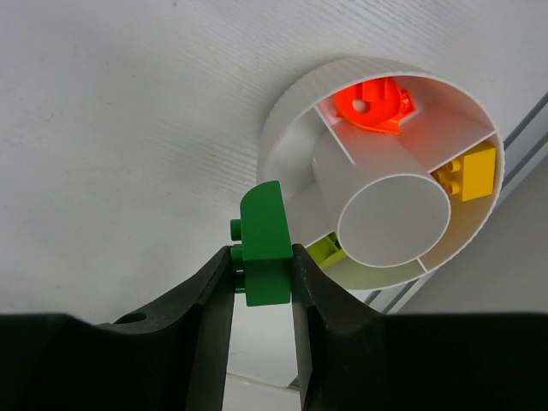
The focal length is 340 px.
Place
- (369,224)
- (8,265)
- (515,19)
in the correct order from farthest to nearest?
(8,265)
(515,19)
(369,224)

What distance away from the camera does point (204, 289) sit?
9.3cm

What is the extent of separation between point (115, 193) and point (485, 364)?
0.314 m

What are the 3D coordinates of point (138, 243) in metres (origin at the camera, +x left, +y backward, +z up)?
(0.134, -0.328, -0.035)

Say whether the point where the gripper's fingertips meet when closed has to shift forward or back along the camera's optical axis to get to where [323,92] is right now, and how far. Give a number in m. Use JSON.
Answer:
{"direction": "forward", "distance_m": 0.025}

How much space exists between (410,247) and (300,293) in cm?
13.0

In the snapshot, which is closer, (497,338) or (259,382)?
(497,338)

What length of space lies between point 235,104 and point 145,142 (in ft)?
0.266

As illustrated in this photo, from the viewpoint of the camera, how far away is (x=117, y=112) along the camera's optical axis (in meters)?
0.261

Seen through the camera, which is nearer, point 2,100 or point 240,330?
point 2,100

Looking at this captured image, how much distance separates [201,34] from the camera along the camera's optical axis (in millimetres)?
235

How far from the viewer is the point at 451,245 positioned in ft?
0.760

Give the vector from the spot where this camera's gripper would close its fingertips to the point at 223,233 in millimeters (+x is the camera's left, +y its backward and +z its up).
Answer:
(45, -178, -5)

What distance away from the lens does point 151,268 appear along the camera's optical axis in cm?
34.6

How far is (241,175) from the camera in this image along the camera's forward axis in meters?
0.295

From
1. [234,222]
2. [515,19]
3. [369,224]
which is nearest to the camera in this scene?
[234,222]

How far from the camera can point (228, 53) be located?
0.797 ft

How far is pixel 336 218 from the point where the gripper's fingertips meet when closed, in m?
0.055

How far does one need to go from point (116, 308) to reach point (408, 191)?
33.2 cm

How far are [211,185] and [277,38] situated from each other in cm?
13.0

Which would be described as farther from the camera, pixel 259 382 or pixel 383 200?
pixel 259 382

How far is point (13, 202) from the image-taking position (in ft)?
0.979

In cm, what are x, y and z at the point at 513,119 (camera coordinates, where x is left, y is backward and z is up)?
(-19.9, -28.1, 7.4)

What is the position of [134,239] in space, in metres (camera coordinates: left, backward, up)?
(0.136, -0.326, -0.030)

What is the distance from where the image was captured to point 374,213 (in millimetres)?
220

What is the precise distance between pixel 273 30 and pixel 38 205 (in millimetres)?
254

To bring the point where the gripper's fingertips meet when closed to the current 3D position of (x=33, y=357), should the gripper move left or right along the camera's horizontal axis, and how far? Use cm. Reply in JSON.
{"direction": "left", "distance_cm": 1.7}
